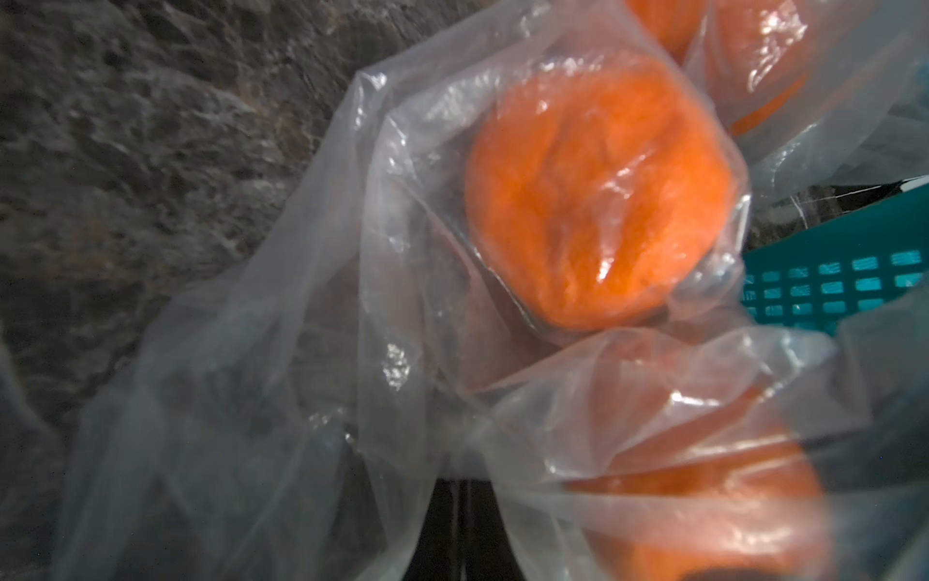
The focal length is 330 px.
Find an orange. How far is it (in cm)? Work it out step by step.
Position in the image: (601, 184)
Endpoints: (504, 92), (685, 276)
Size in pixels = sqrt((685 - 504)**2 + (276 - 92)**2) = 258 px
True size ~ 5.9 cm
Depth = focal length * true size / size in pixels = 330 * 5.9 / 258 = 7.5 cm
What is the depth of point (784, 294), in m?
0.190
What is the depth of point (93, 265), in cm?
7.0
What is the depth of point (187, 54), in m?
0.083
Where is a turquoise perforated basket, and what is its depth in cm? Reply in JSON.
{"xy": [820, 265], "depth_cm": 17.8}
